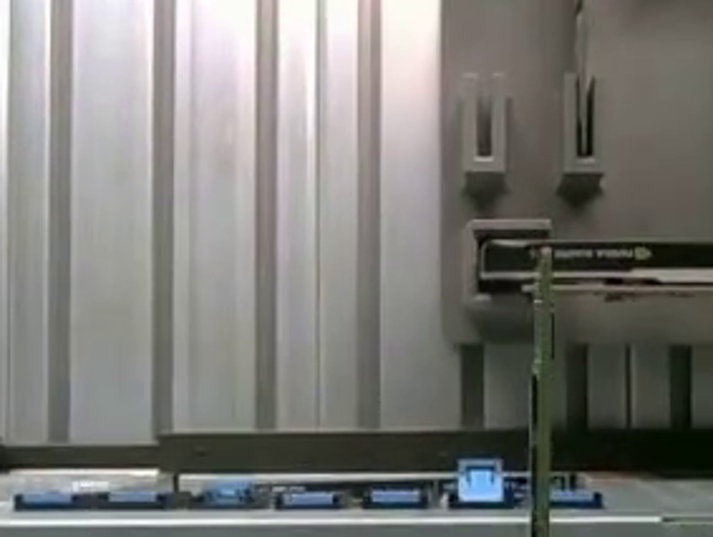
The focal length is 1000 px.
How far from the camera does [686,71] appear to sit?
37.5 cm

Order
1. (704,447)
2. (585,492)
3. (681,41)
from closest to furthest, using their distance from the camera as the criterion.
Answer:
(585,492), (704,447), (681,41)

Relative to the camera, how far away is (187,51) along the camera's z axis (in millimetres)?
407

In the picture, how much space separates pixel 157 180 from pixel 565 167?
15.7 cm

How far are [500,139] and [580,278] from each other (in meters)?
0.080

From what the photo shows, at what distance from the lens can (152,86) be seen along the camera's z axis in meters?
0.407

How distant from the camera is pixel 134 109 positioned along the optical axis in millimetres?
406

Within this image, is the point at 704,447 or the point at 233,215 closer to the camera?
the point at 704,447

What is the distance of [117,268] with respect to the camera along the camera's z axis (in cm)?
39.7

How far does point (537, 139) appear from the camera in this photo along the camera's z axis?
1.234 feet

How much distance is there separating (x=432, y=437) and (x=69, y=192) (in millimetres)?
169

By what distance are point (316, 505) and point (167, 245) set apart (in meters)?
0.186

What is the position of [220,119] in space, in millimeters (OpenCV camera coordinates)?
(-51, -56, 402)

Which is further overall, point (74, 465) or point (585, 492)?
point (74, 465)

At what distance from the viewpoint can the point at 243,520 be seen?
0.696 feet

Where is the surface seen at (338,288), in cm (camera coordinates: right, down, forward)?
(-0.6, 0.8, 38.5)

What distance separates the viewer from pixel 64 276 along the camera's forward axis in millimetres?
400

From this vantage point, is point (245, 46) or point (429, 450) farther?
point (245, 46)

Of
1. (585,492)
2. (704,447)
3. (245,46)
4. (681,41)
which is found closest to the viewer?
(585,492)

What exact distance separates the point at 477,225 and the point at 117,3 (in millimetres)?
174

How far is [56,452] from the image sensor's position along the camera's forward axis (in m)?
0.385

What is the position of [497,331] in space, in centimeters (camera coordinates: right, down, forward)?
(5.3, 2.4, 37.1)

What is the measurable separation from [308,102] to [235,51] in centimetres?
3.5
